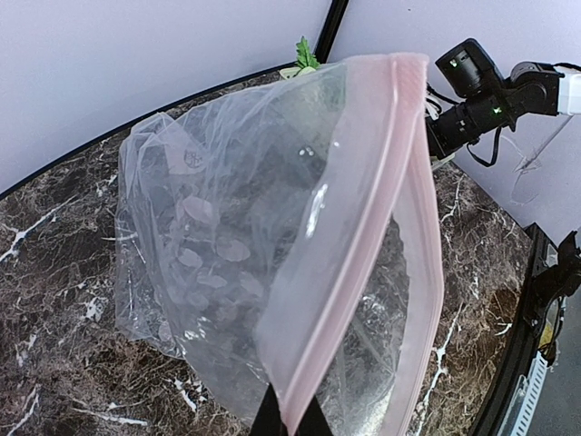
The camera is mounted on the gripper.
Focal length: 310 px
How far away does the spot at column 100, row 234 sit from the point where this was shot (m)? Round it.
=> It's about 0.35 metres away.
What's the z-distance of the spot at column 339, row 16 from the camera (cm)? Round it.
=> Maybe 68 centimetres.
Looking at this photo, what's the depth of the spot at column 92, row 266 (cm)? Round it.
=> 33 centimetres from the camera.
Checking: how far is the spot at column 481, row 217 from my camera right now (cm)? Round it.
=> The depth is 55 centimetres.
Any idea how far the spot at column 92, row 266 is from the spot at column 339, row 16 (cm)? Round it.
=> approx 78 centimetres
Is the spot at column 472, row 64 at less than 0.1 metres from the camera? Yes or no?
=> no
